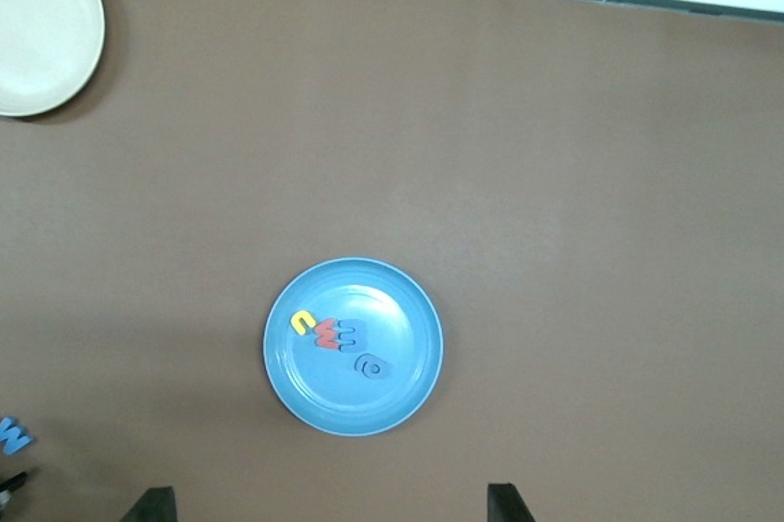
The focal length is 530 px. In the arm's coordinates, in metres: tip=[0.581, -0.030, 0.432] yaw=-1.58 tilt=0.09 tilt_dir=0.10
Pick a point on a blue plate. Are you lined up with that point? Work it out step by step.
Blue plate: at (351, 397)
Where the gripper would land: (359, 343)
Error right in the picture ≈ -0.010 m
Error up in the picture ≈ -0.062 m
Picture right, in the arm's axes = (cos(yaw), sin(yaw)) = (cos(-1.58), sin(-1.58)) = (-0.009, -1.000)
Picture up, in the arm's axes = (-sin(yaw), cos(yaw)) = (1.000, -0.009)
Move = error right × picture right + error up × picture up = -0.010 × (-0.009, -1.000) + (-0.062) × (1.000, -0.009) = (-0.062, 0.011) m
Goal = tip + move = (0.581, -0.030) + (-0.062, 0.011) = (0.519, -0.019) m
Distance to move = √((-0.062)² + 0.011²) = 0.063 m
Lined up (within 0.02 m)? 0.063 ≥ 0.02, so no
